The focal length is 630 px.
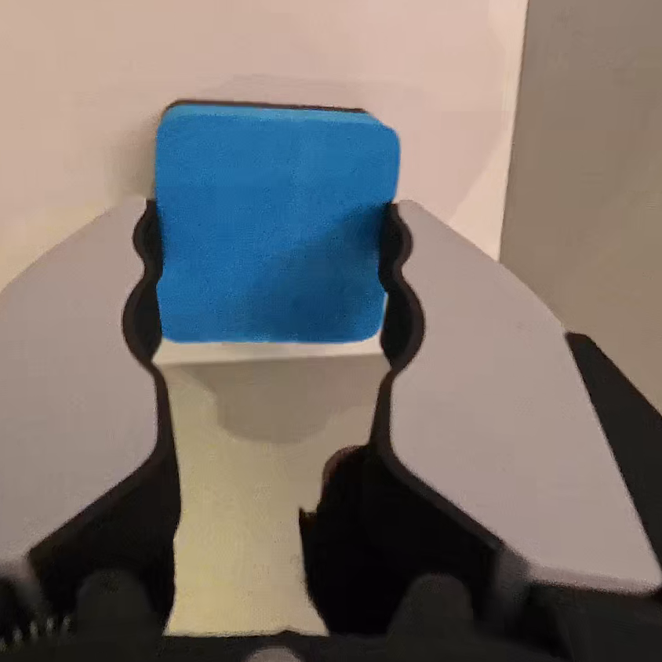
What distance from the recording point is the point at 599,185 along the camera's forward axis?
0.540 ft

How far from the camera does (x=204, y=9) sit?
0.418 feet

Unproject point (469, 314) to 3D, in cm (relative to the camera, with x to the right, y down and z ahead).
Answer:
(2.1, -0.3, 9.9)

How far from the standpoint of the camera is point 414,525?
2.95 inches

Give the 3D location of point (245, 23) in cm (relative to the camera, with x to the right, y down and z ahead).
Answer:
(-1.9, -6.8, 13.0)

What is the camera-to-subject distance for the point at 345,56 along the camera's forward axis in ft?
0.45

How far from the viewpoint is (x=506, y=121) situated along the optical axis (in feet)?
0.50

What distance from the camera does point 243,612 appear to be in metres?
0.21

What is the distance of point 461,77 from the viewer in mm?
145

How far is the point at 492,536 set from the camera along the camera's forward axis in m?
0.07

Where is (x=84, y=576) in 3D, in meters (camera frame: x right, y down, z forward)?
(-0.026, 0.025, 0.068)

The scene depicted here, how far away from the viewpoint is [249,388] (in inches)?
6.77
